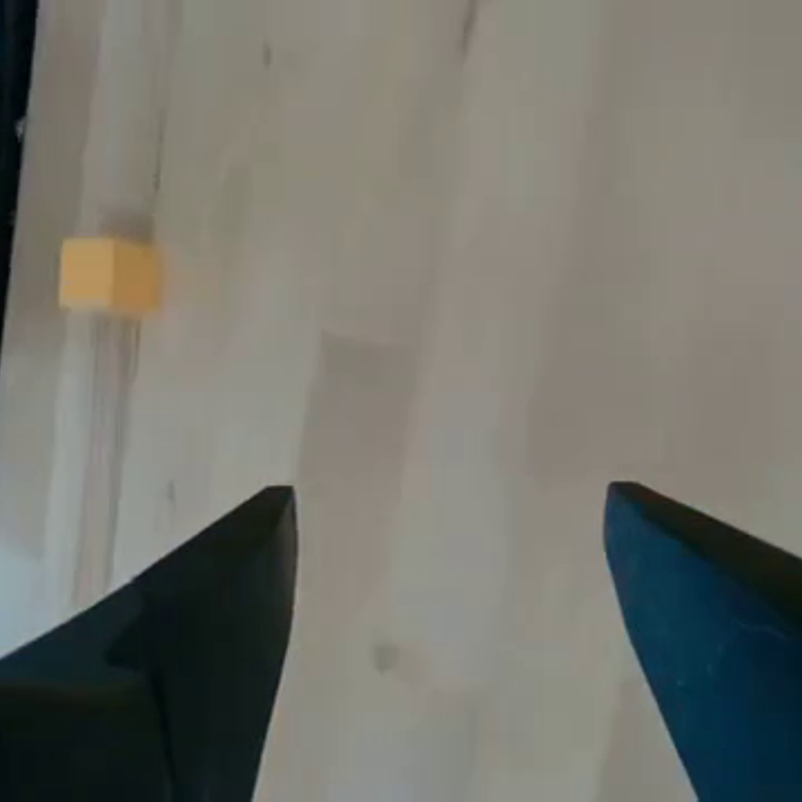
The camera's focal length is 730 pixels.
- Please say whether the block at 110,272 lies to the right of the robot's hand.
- nope
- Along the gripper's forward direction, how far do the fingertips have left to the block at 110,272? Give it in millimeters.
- Close to 218 mm.
